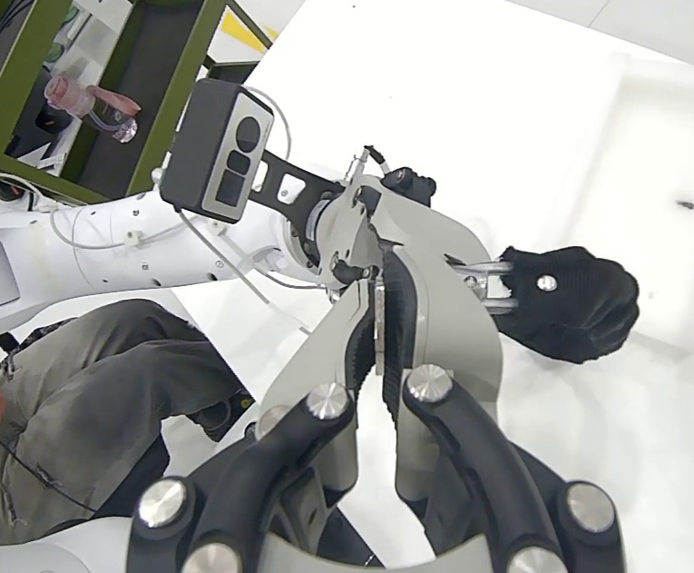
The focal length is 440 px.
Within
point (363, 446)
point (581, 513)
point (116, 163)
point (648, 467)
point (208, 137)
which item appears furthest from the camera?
point (116, 163)

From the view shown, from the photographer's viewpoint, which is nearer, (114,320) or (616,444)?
(616,444)

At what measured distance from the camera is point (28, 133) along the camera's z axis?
1.827m

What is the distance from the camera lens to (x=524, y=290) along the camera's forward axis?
0.180 metres

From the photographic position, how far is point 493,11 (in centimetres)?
51.0

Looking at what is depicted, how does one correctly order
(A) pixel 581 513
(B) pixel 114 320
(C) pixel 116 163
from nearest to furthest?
(A) pixel 581 513 → (B) pixel 114 320 → (C) pixel 116 163

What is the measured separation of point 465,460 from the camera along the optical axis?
2.81 inches

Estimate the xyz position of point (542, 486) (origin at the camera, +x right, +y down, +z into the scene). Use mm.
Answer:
(33, 34, 72)

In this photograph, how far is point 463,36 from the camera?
0.531 meters

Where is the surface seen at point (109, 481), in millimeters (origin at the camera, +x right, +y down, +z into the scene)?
(-443, 361, 843)

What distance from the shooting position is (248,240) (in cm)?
34.8

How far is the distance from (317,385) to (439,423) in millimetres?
29

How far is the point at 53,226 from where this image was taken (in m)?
0.357

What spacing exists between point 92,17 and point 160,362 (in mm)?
1961

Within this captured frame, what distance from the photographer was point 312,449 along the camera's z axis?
0.077 m

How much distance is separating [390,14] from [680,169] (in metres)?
0.440

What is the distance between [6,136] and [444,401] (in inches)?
40.75

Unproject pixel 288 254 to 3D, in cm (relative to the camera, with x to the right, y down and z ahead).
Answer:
(-4.6, -2.5, 33.6)

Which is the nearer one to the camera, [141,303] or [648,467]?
[648,467]

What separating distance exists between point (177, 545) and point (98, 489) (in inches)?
37.38

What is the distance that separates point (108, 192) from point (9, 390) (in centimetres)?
48.8

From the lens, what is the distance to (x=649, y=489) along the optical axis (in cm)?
34.3
